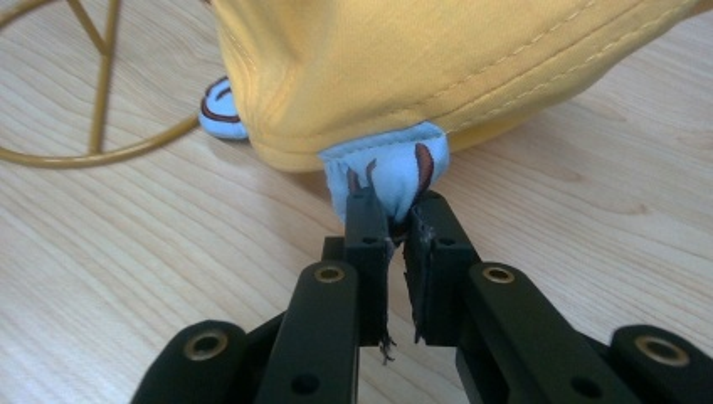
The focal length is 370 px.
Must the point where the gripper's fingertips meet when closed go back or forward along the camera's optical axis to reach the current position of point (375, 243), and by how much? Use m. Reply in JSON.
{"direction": "back", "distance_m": 0.035}

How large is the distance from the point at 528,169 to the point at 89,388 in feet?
0.710

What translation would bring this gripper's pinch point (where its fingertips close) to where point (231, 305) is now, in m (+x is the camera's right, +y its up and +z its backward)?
(-0.060, -0.036, -0.037)

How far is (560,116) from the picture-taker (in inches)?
8.41

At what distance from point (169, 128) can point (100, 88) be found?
0.166 feet

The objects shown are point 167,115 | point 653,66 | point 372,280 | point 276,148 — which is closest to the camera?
point 372,280

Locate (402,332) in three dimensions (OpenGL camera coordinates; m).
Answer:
(0.019, -0.053, -0.148)

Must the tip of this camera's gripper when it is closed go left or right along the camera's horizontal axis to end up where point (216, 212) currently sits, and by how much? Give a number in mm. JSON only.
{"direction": "left", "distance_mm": 74}

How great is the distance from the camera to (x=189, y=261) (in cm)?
15.8

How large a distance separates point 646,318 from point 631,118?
122 mm

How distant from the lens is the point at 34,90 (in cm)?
20.1

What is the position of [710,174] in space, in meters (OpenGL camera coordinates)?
(0.193, 0.015, -0.197)

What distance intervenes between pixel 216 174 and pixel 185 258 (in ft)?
0.146

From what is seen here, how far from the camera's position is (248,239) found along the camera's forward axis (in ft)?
0.540

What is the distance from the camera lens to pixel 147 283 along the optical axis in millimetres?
152

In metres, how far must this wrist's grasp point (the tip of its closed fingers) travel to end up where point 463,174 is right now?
0.094

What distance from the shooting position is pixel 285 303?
152 mm

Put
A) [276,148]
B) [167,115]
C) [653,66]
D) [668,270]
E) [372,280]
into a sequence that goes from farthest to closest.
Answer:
[653,66] > [167,115] > [668,270] > [276,148] > [372,280]

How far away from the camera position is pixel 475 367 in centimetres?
7.1

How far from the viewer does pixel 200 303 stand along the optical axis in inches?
5.88

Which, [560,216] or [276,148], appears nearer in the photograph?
[276,148]

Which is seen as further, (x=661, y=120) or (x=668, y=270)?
(x=661, y=120)

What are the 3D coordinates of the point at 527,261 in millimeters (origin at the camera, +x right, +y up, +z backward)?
(79, -28, -168)

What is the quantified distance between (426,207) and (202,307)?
0.106m

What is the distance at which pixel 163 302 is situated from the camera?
0.149 metres

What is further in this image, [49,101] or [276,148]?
[49,101]

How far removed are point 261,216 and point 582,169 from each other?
6.68 inches
